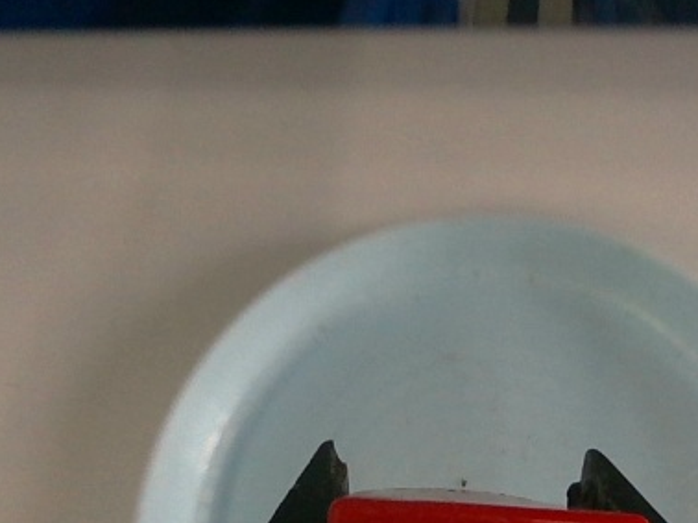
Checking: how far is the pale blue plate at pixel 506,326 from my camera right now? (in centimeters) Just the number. 20.8
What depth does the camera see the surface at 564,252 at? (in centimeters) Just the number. 21.2
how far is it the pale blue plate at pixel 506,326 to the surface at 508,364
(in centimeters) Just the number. 1.2
